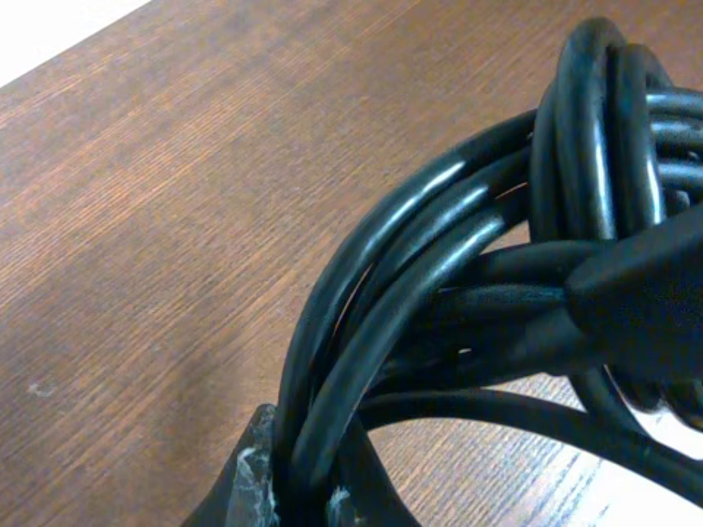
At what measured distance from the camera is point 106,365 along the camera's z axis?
0.751 ft

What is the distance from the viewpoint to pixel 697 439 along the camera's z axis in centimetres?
23.1

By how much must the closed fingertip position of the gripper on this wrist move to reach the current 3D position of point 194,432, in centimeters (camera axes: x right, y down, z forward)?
(-6.6, 4.6, 12.3)

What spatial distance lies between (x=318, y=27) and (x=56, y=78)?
7.37 inches

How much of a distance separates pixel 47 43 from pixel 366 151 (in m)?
0.238

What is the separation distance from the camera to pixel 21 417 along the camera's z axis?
21.5 centimetres

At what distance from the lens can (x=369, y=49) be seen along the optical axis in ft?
1.109

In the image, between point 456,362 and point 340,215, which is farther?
point 340,215

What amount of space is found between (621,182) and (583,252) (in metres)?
0.012

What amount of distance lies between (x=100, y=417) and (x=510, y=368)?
0.210m

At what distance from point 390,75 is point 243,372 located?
0.221m

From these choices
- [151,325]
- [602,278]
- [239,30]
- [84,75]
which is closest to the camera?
[602,278]

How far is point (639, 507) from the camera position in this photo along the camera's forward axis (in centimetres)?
21.8

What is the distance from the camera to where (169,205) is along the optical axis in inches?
10.69

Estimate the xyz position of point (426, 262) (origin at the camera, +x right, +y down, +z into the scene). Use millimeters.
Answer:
(12, 0, 76)

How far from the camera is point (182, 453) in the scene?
21.4 cm

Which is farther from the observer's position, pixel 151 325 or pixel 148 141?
pixel 148 141

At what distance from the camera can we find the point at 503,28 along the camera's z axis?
35.5 cm

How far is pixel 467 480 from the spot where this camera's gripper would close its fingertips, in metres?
0.151

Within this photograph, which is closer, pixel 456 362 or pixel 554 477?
pixel 456 362

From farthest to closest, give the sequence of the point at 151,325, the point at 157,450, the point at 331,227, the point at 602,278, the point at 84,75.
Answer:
the point at 84,75, the point at 331,227, the point at 151,325, the point at 157,450, the point at 602,278

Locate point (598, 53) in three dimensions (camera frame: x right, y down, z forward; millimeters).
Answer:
(38, -32, 76)

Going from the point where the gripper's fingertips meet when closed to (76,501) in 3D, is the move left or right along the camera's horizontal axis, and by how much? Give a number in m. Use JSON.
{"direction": "left", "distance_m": 0.114}

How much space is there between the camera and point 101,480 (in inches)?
8.12

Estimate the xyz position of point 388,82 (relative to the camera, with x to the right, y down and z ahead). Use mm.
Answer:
(25, -122, 324)

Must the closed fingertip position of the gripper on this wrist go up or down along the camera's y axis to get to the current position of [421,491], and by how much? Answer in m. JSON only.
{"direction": "down", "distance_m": 0.068}
